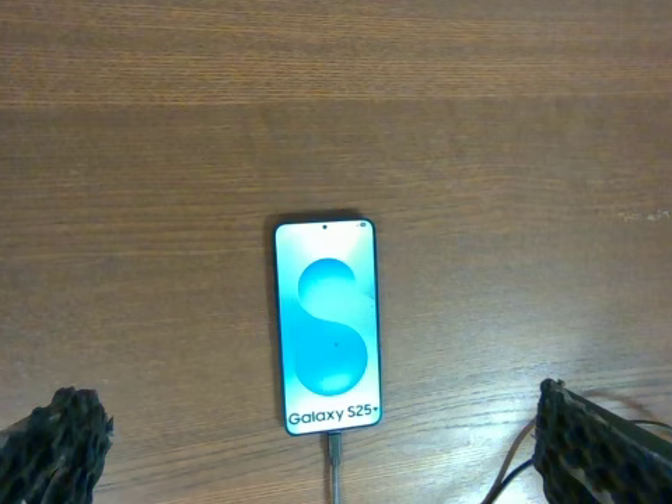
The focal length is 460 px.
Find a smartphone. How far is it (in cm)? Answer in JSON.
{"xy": [325, 251], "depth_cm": 32.8}
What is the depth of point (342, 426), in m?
0.341
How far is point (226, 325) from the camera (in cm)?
32.8
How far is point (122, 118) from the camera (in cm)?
30.6
